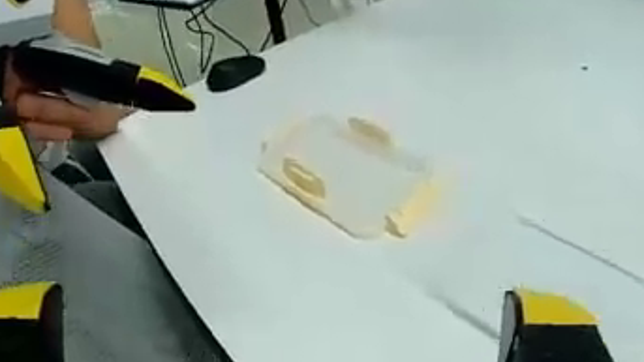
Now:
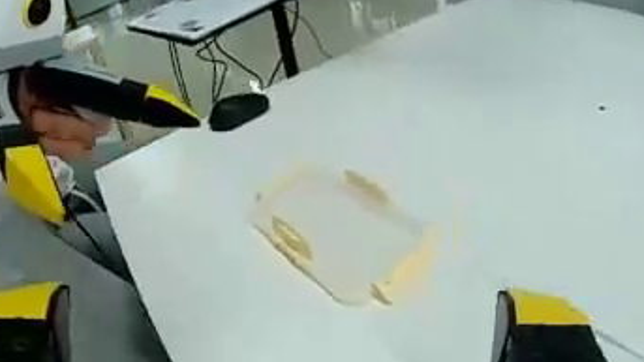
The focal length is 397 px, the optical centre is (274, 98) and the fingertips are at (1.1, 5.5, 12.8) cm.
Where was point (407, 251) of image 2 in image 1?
[414, 187]
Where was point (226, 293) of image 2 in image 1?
[240, 235]
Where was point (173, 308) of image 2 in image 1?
[187, 254]
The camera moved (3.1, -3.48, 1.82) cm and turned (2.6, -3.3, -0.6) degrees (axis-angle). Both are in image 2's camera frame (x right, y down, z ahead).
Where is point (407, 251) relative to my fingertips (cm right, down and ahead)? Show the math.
In image 1: (414, 187)
Lens distortion: too large to triangulate
Depth ≈ 32.5 cm
Right of the camera ≈ 12.0 cm
Down from the camera ≈ 13.8 cm
From the fingertips = (right, down, depth) − fingertips = (12.0, 13.8, 32.5) − (1.1, 5.5, 12.8) = (10.9, 8.3, 19.7) cm
Would closing now pinch that exact spot? no
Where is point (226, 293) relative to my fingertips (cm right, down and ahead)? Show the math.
In image 1: (240, 235)
Lens distortion: too large to triangulate
Depth ≈ 32.6 cm
Right of the camera ≈ -4.3 cm
Down from the camera ≈ 17.6 cm
From the fingertips = (right, down, depth) − fingertips = (-4.3, 17.6, 32.6) − (1.1, 5.5, 12.8) = (-5.4, 12.1, 19.8) cm
Would closing now pinch that exact spot? no
